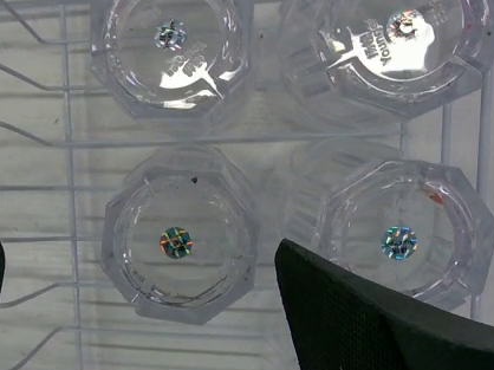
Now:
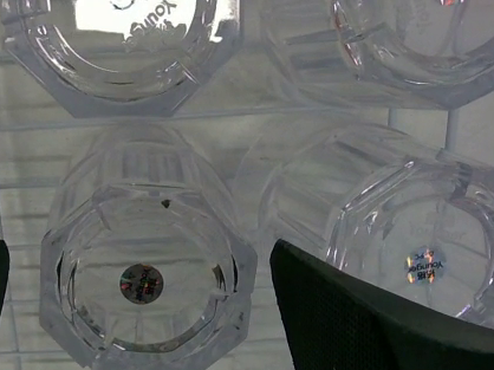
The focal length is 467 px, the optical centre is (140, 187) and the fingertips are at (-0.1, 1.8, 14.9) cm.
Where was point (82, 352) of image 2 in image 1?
[129, 291]
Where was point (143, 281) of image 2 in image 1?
[177, 241]
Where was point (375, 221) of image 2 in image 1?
[356, 203]
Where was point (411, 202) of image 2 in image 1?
[386, 189]
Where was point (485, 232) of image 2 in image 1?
[449, 219]
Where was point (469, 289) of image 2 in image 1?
[438, 265]
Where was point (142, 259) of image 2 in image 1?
[177, 224]
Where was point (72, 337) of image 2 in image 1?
[123, 280]
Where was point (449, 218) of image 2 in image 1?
[418, 204]
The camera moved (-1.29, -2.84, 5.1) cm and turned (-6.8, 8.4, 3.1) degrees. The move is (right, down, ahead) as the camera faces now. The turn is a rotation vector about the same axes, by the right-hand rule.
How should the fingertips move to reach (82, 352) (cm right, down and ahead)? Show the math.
Match in image 1: (129, 291)
Lens distortion: small
With the camera's turn undone = (129, 291) rotated by (6.8, -8.4, -3.1) degrees = (65, 237)
Parallax in y = 237 - 352 = -115 px
Pixels from centre = 237 - 187 = 50 px
Depth = (focal length · move down - pixels from centre · move ahead) / parallax = (467 · (-2.84) - 50 · 5.1) / (-115) = (-1326.28 - 255) / (-115) = -1581.28 / (-115) = 13.8 cm
Right of the camera = (x - centre x) · depth / focal length = (82 - 140) · 13.8 / 467 = -1.7 cm
Down from the camera = (y - centre y) · depth / focal length = (352 - 187) · 13.8 / 467 = 4.9 cm
Offset = (right, down, depth) - fingertips = (-1.7, 4.9, 13.8) - (-0.1, 1.8, 14.9) = (-1.6, 3.1, -1.1) cm
Between the fingers? maybe
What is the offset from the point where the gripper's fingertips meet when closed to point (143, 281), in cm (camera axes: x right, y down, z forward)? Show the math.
Match in image 1: (177, 241)
Lens distortion: small
With the camera's turn undone = (177, 241) rotated by (6.8, -8.4, -3.1) degrees = (110, 185)
Parallax in y = 185 - 281 = -96 px
Pixels from centre = 185 - 187 = -2 px
Depth = (focal length · move down - pixels from centre · move ahead) / parallax = (467 · (-2.84) - (-2) · 5.1) / (-96) = (-1326.28 - (-10.2)) / (-96) = -1316.08 / (-96) = 13.7 cm
Right of the camera = (x - centre x) · depth / focal length = (143 - 140) · 13.7 / 467 = 0.1 cm
Down from the camera = (y - centre y) · depth / focal length = (281 - 187) · 13.7 / 467 = 2.8 cm
Offset = (right, down, depth) - fingertips = (0.1, 2.8, 13.7) - (-0.1, 1.8, 14.9) = (0.2, 1.0, -1.2) cm
Between the fingers? yes
